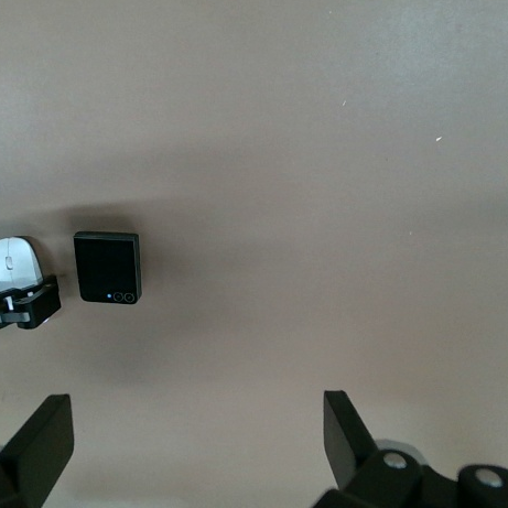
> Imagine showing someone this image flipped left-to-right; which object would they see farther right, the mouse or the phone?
the mouse
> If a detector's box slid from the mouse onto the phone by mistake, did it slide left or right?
right
